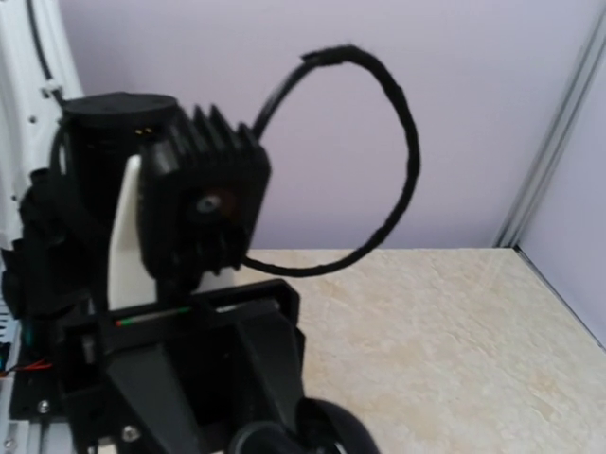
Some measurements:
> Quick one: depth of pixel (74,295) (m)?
0.282 m.
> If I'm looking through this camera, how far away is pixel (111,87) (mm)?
563 mm.
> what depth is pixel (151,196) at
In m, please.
0.123 m.
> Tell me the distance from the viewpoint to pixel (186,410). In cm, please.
13.8 cm.
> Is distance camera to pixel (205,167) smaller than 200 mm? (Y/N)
Y.
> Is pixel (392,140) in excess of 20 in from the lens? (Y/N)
Y.
